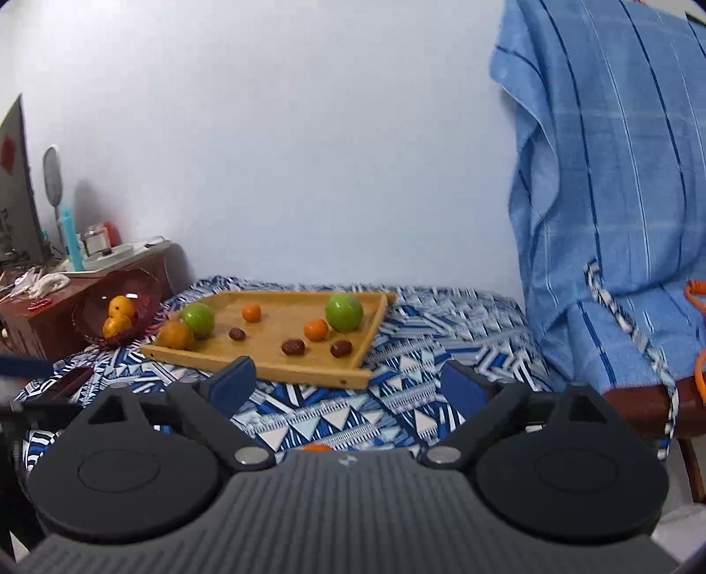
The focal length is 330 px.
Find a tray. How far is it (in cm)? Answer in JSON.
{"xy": [287, 311], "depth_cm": 58.1}
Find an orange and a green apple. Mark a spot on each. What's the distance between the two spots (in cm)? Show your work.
Orange: at (317, 330), depth ≈ 45.8 cm
Green apple: at (344, 309), depth ≈ 47.3 cm
Difference across the image ≈ 4.7 cm
Depth difference = 47.3 − 45.8 = 1.5 cm
Total distance = √(difference across the image² + depth difference²) = √(4.7² + 1.5²) = 4.9 cm
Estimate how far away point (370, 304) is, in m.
0.575
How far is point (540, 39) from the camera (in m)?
0.404
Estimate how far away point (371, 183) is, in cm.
69.8
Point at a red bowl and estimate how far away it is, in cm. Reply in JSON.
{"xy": [138, 285], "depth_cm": 63.2}
